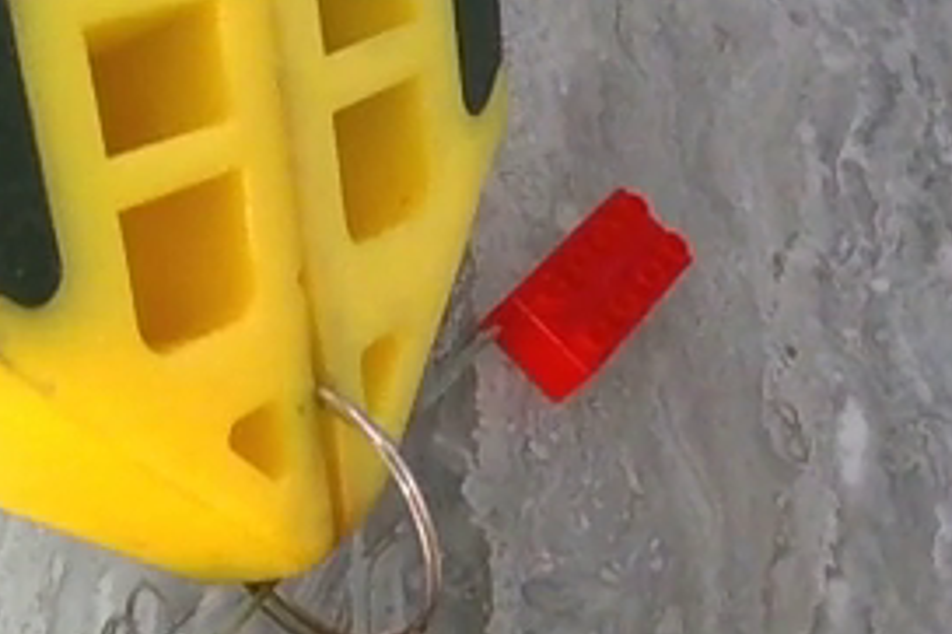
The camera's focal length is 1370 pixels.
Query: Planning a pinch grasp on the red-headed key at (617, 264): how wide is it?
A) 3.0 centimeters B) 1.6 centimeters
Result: A
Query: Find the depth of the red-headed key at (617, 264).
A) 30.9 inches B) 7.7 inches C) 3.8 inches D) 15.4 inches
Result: D
